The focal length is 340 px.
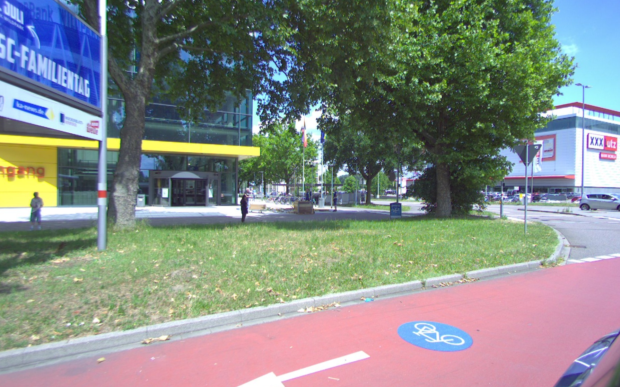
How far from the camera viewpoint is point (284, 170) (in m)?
63.6

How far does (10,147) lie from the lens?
23.9 m

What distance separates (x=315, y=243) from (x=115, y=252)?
421 centimetres

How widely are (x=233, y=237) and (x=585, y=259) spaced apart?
8.34 metres

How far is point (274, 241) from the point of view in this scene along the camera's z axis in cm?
821

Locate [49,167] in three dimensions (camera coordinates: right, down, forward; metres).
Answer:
(-19.25, -1.85, 25.35)

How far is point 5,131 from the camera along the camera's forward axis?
6.37 m

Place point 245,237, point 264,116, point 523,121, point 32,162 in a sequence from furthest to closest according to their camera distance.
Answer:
point 32,162
point 523,121
point 264,116
point 245,237

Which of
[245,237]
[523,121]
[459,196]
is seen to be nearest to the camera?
[245,237]

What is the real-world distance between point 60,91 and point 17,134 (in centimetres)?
165

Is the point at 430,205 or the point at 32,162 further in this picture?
the point at 32,162

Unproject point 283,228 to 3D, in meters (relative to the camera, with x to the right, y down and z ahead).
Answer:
(-0.86, 1.09, 11.24)

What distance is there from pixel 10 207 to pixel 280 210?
18.7 metres

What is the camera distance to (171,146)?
2733cm

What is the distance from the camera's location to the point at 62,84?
581cm

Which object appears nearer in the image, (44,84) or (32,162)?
(44,84)

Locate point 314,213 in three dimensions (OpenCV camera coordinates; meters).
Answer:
(0.33, 1.41, 25.10)

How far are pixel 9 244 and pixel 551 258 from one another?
12.0m

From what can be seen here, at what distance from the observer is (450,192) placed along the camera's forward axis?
57.8 feet

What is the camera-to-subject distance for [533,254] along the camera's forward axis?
7634 mm

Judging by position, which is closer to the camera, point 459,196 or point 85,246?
point 85,246

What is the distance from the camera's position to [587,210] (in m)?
26.3

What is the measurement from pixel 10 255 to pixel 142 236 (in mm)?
2888
